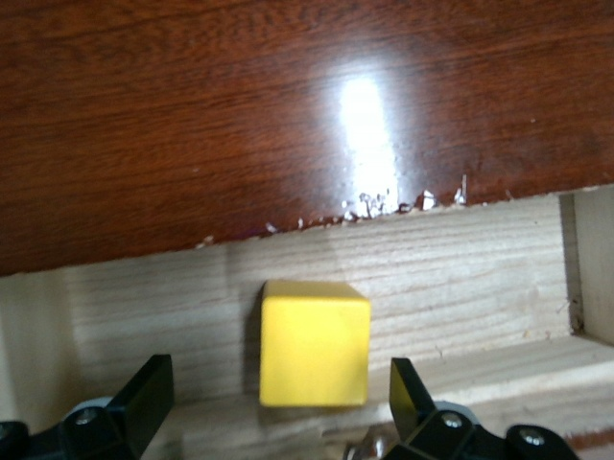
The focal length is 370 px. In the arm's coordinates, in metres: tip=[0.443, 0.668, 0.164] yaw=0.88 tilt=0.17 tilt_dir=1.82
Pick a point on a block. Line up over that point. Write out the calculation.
Block: at (316, 341)
Going straight down, the gripper lands at: (284, 364)
Error right in the image: about 0.014 m
Error up in the image: about 0.009 m
Image right, in the arm's axes = (cos(yaw), sin(yaw)) = (cos(0.88), sin(0.88)) = (0.637, 0.771)
Image up, in the arm's axes = (-sin(yaw), cos(yaw)) = (-0.771, 0.637)
Move = error right * image right + error up * image up = 0.014 * (0.637, 0.771) + 0.009 * (-0.771, 0.637) = (0.002, 0.017) m
Target = tip + move = (0.443, 0.668) + (0.002, 0.017) = (0.445, 0.685) m
Distance to move = sqrt(0.002^2 + 0.017^2) = 0.017 m
Lined up before the move (within 0.02 m)? 0.017 < 0.02, so yes
